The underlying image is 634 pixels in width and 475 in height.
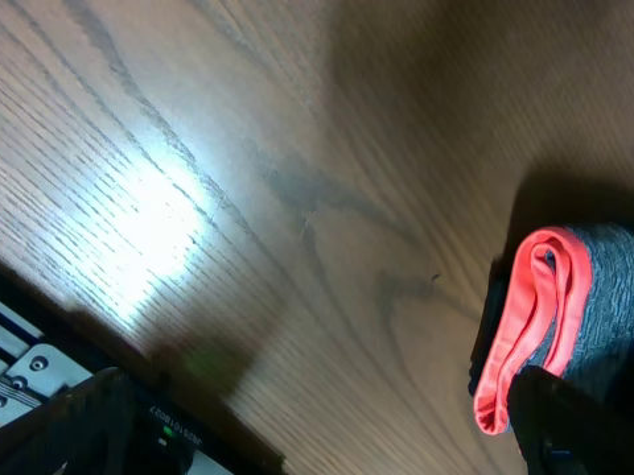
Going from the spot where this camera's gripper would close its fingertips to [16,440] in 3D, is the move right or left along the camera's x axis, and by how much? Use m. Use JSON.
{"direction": "left", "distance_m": 0.044}

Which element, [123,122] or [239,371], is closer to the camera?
[123,122]

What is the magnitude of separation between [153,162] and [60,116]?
5.5 cm

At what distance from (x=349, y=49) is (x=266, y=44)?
0.046m

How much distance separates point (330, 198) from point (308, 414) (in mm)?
169

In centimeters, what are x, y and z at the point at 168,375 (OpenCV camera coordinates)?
(-10.5, 9.8, 30.4)

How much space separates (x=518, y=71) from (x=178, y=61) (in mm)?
196

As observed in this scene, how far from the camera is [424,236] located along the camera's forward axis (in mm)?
282

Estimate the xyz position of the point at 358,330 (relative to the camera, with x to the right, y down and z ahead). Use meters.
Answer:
(0.029, 0.066, 0.303)

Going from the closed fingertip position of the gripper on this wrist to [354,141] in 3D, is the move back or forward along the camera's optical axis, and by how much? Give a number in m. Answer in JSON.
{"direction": "forward", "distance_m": 0.163}

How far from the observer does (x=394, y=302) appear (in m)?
0.297

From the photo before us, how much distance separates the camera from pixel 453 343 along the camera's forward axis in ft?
1.026

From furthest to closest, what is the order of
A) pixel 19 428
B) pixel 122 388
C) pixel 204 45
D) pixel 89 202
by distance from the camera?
pixel 89 202 → pixel 204 45 → pixel 122 388 → pixel 19 428

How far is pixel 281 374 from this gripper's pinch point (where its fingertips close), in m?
0.226

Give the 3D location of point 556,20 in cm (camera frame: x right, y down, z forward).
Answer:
(13.8, -12.5, 24.3)

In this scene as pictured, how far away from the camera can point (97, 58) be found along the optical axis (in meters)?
0.233

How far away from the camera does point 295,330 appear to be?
0.981 feet

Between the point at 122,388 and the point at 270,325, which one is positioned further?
the point at 270,325

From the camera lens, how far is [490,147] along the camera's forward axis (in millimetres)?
265

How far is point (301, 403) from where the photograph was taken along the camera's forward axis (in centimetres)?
32.1

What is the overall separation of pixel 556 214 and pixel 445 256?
7.9 cm

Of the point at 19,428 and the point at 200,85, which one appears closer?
the point at 19,428

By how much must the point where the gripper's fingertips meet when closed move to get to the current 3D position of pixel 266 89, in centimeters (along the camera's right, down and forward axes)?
(-2.9, -11.8, 14.9)

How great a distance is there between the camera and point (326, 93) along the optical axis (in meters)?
0.247

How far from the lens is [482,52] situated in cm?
24.6

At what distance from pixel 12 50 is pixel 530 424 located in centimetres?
28.5

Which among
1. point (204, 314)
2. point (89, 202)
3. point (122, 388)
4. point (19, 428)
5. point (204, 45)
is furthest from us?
point (204, 314)
